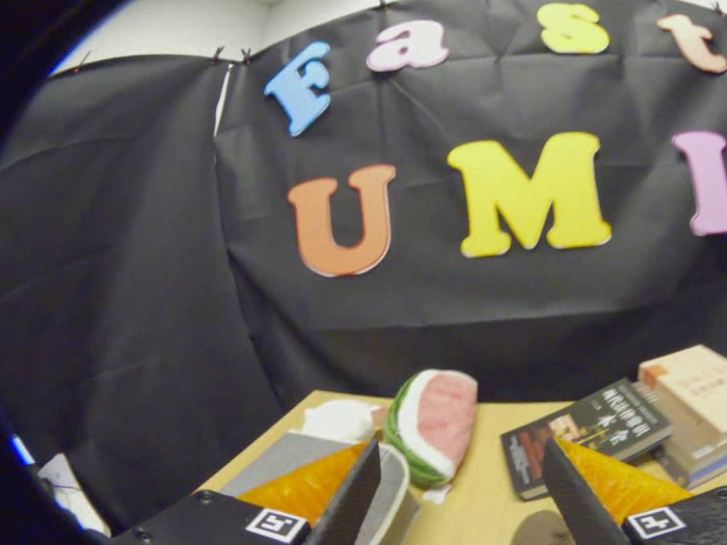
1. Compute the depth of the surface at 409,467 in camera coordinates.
43.4 cm
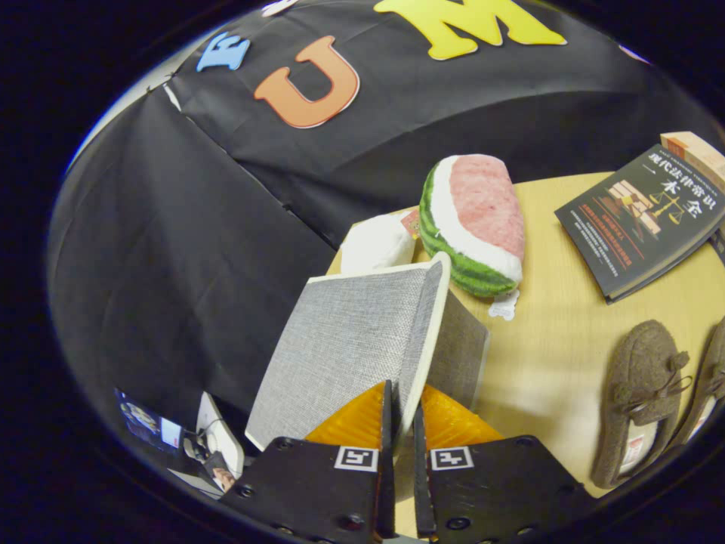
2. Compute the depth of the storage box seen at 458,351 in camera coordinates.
19.9 cm
